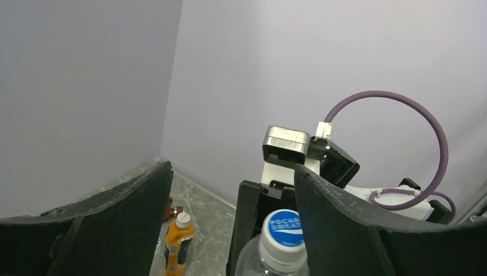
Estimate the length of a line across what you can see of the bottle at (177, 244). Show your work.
Real span ≈ 5.7 cm
Edges: (165, 241), (188, 247)
Apparent span = √((188 - 165)² + (247 - 241)²) = 24 px
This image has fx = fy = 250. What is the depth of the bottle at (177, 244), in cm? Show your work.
Depth = focal length × real span / apparent span = 250 × 5.7 / 24 = 59.4 cm
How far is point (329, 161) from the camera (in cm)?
30.7
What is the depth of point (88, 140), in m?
0.718
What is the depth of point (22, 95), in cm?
52.1
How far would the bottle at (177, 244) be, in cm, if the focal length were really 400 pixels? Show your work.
Depth = focal length × real span / apparent span = 400 × 5.7 / 24 = 95.0 cm
